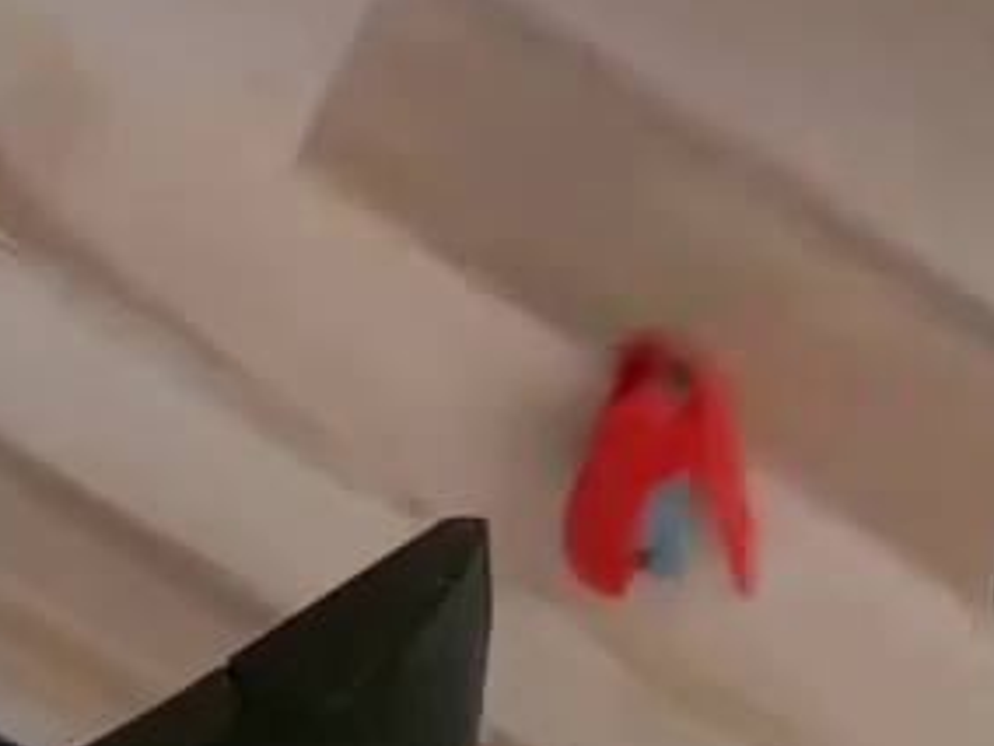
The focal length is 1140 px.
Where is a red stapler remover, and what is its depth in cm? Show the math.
Position in the image: (659, 467)
Endpoints: (580, 467), (744, 462)
Apparent span = √((744 − 580)² + (467 − 462)²) = 164 px
Physical span ≈ 2.6 cm
Depth = focal length × physical span / apparent span = 1140 × 2.6 / 164 = 18.1 cm
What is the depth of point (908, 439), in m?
0.17
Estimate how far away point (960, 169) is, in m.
0.15
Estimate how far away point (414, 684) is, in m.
0.08
